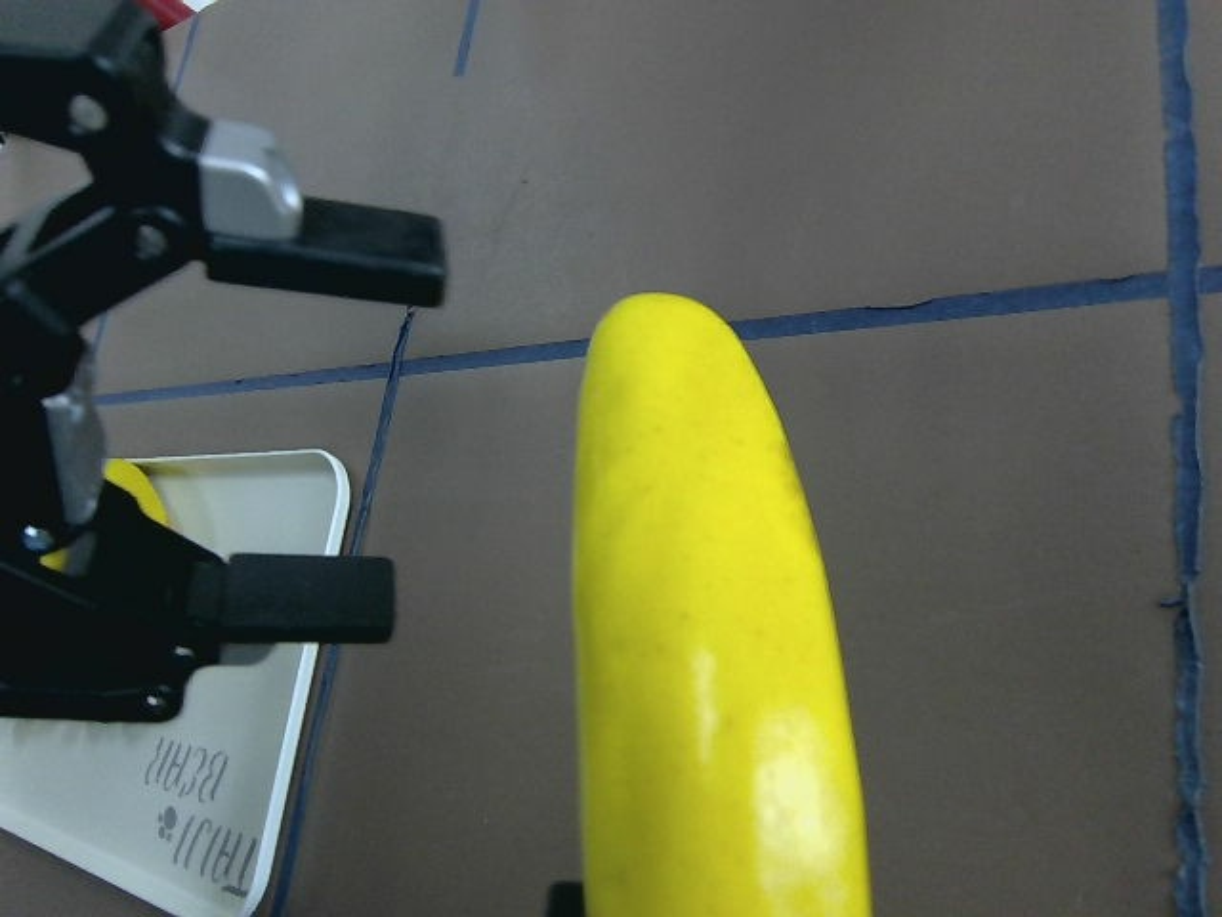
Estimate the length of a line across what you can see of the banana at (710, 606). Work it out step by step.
Real span ≈ 3.7 cm
Edges: (573, 612), (829, 602)
Span in the image = √((829 − 573)² + (612 − 602)²) = 256 px
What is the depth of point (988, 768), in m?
0.299
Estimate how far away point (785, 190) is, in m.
0.411
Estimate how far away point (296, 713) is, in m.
0.492
